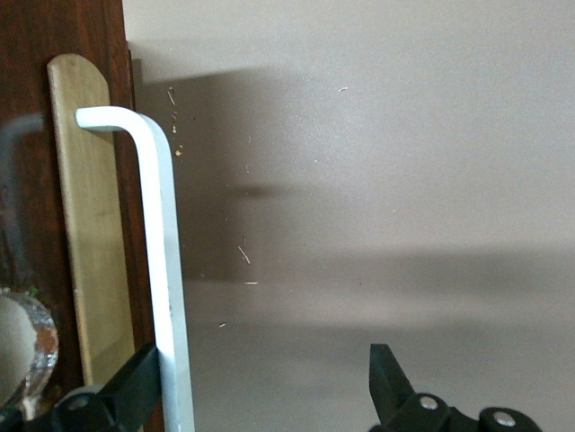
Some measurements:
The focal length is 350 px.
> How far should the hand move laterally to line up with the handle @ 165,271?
Looks like 0.037 m to the left.
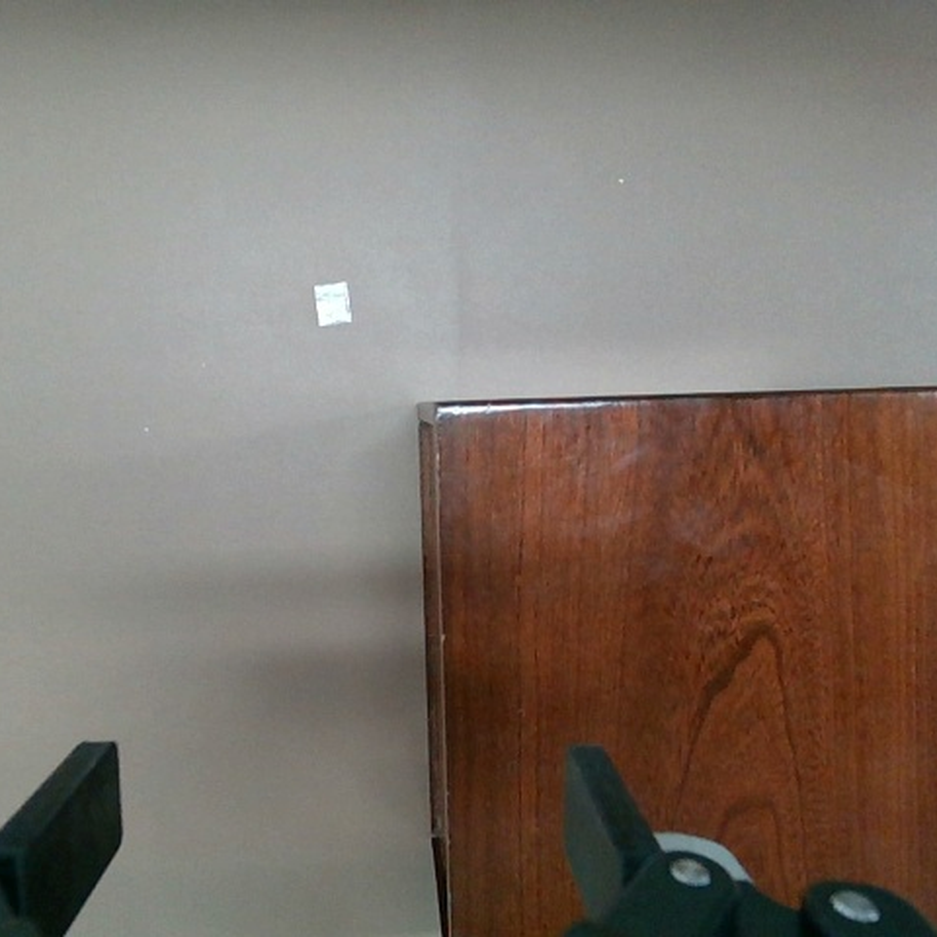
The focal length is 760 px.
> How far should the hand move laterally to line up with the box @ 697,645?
Looks like 0.160 m to the right.
